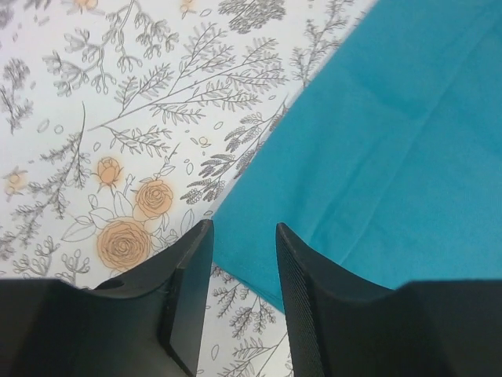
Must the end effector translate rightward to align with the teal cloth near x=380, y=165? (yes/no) yes
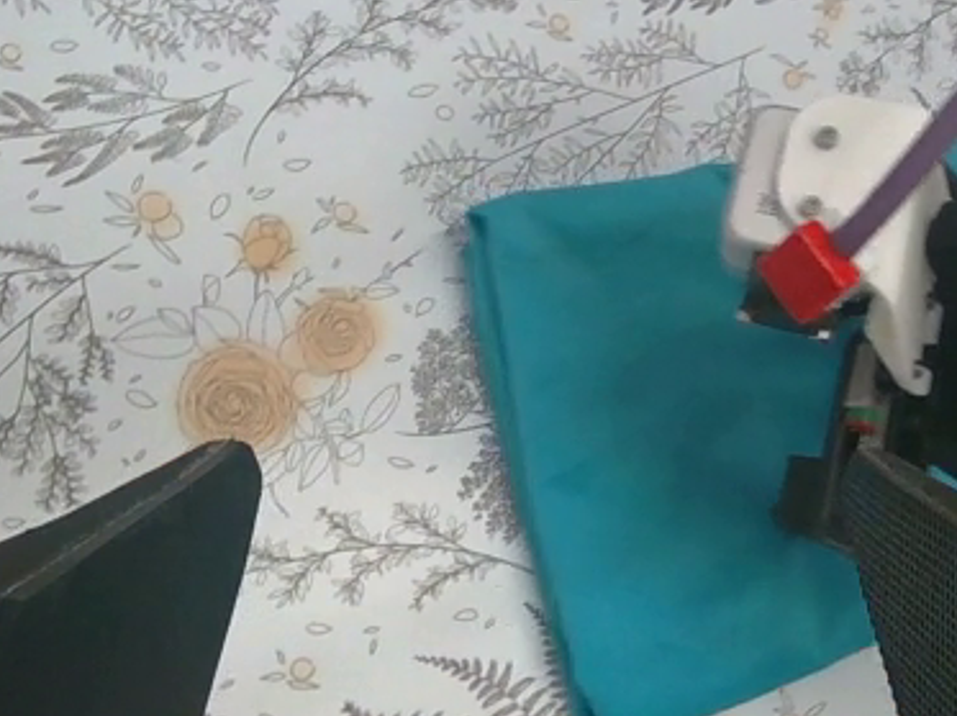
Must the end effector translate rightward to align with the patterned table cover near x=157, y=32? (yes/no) no
